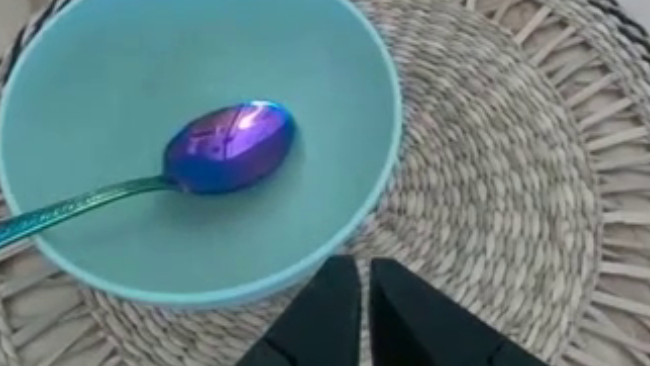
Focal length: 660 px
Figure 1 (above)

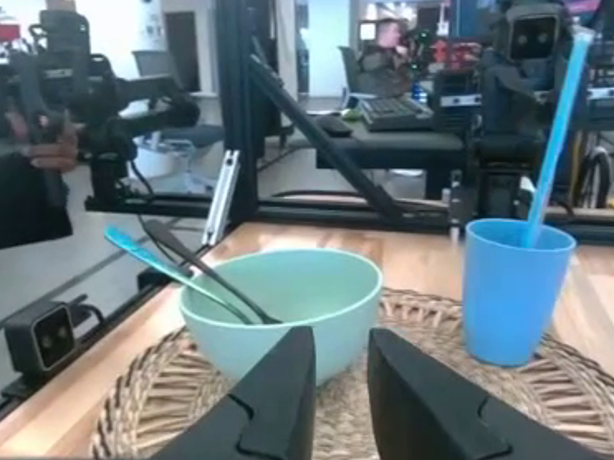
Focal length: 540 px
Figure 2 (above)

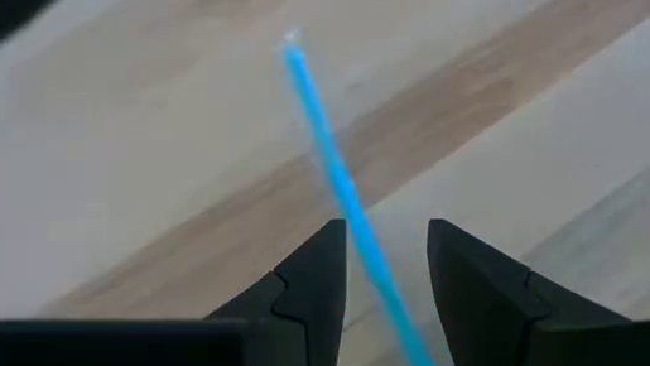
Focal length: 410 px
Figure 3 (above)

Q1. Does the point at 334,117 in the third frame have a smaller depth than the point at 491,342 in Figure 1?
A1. no

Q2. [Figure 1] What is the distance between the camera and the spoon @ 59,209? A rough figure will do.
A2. 0.22 meters

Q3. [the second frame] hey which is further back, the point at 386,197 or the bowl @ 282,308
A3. the point at 386,197

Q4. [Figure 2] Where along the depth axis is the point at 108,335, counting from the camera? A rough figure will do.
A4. 0.49 meters

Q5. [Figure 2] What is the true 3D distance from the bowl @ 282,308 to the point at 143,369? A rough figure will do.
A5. 0.12 meters

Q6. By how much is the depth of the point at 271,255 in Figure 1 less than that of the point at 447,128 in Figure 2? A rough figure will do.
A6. 0.30 meters

